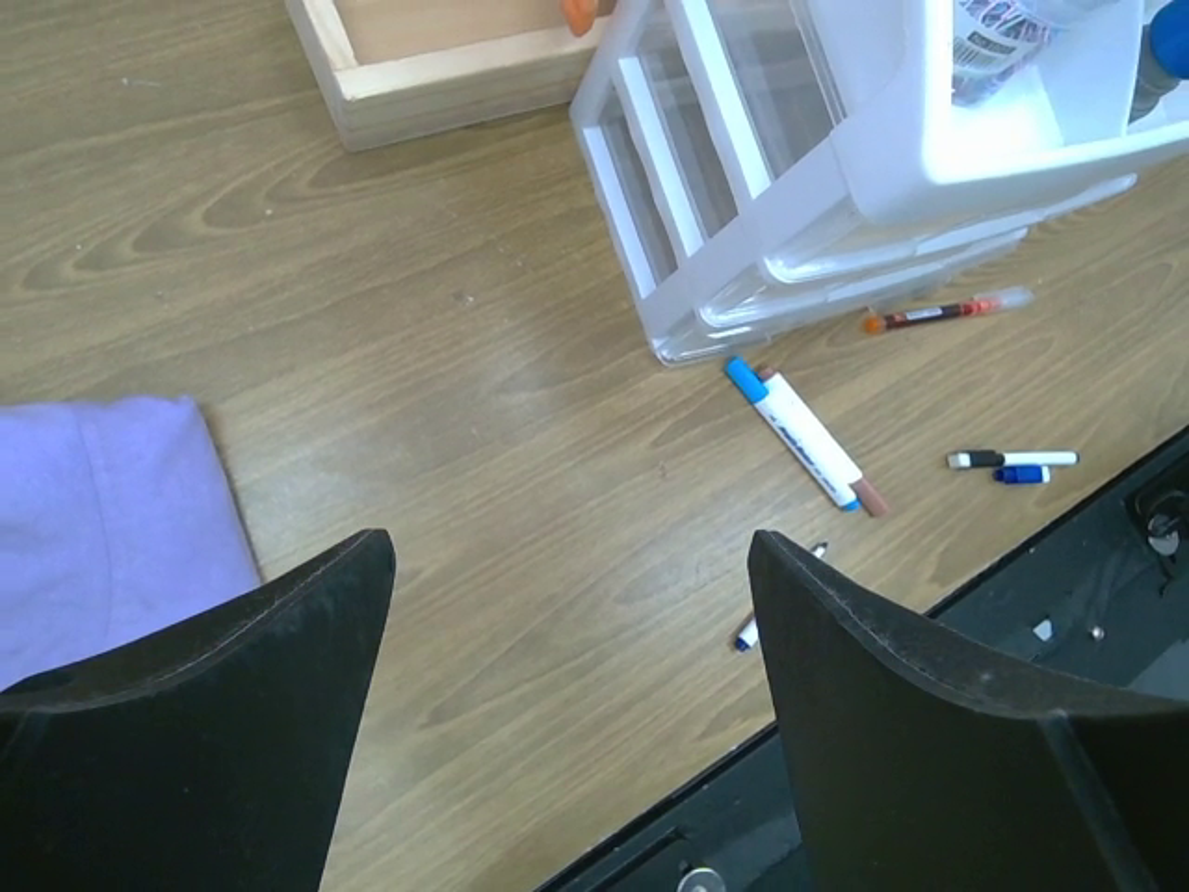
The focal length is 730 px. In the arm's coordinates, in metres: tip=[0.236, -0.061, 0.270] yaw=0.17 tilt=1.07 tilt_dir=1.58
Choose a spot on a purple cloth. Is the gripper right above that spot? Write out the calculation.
Purple cloth: pixel (121, 534)
Going straight down, the gripper lands at: (452, 570)
Gap right in the image ~ -0.147 m
Gap up in the image ~ 0.014 m
Image right, in the arm's axes = (cos(yaw), sin(yaw)) = (cos(0.17), sin(0.17)) = (0.986, 0.169)
Image up, in the arm's axes = (-sin(yaw), cos(yaw)) = (-0.169, 0.986)
Move = gap right * image right + gap up * image up = -0.147 * (0.986, 0.169) + 0.014 * (-0.169, 0.986) = (-0.147, -0.011) m
Target = tip + move = (0.236, -0.061) + (-0.147, -0.011) = (0.089, -0.072) m
Distance to move = sqrt((-0.147)**2 + (-0.011)**2) = 0.147 m
Lined up (within 0.02 m)? 0.147 >= 0.02, so no
